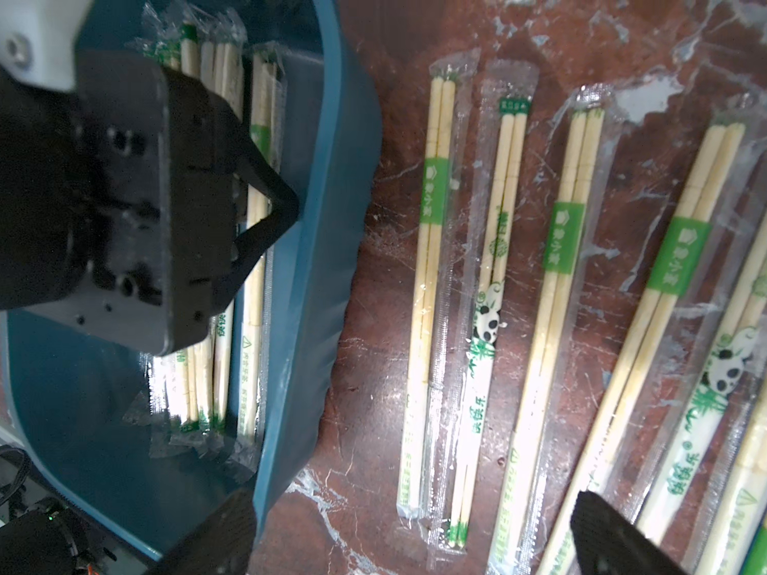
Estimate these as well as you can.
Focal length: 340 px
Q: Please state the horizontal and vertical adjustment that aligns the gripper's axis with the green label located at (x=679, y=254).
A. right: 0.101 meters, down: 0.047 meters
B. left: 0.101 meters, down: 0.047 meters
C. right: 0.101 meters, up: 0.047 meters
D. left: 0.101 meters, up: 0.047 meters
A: C
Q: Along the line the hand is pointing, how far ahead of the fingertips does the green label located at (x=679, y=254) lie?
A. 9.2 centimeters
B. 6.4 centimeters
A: B
